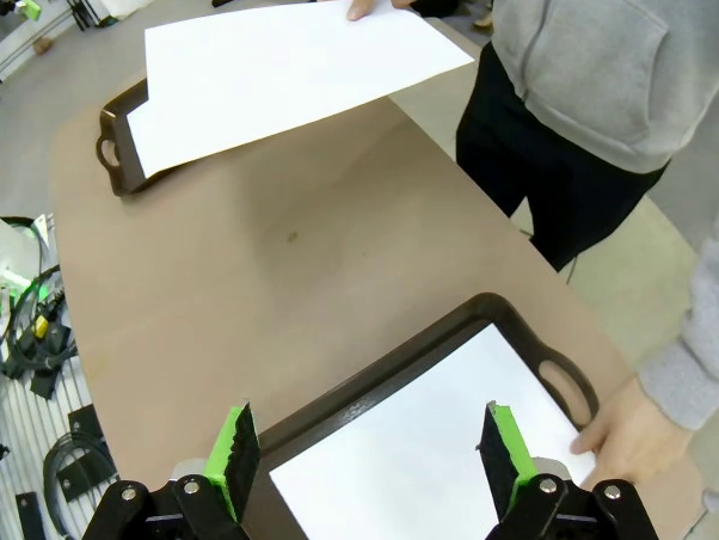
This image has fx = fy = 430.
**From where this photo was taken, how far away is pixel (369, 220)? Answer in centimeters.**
About 54.8 cm

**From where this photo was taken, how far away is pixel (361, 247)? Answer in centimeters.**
About 53.3 cm

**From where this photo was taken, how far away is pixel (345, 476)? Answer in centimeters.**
About 41.6 cm

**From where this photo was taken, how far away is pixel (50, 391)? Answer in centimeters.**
About 65.4 cm

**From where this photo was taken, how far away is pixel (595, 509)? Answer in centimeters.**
About 7.9 cm

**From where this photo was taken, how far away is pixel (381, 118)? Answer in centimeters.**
About 62.0 cm

